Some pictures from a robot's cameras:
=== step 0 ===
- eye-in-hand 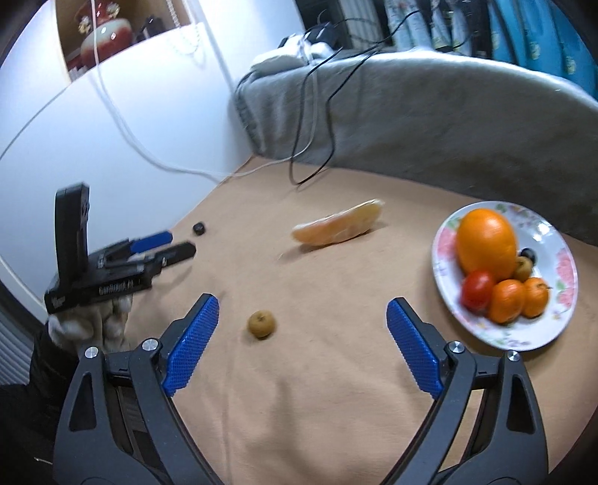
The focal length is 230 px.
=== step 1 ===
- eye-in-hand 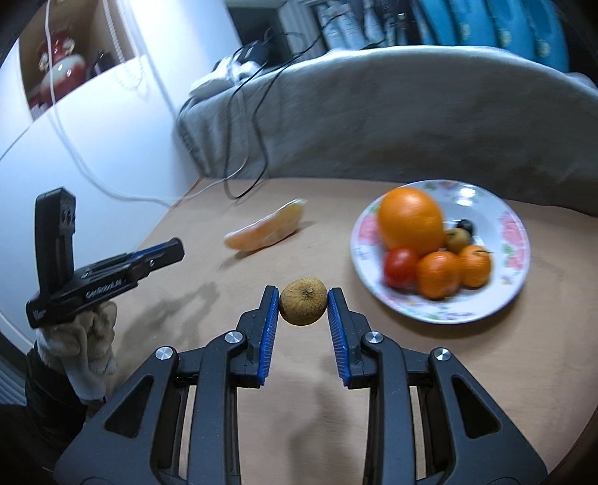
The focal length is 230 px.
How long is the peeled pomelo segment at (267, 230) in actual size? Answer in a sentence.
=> The real-world length of the peeled pomelo segment at (267, 230) comes to approximately 102 mm.
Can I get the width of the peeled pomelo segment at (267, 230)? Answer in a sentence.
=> The peeled pomelo segment at (267, 230) is approximately 36 mm in width.
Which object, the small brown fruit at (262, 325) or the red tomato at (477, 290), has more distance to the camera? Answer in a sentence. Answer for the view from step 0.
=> Comparing the small brown fruit at (262, 325) with the red tomato at (477, 290), the object at greater depth is the small brown fruit.
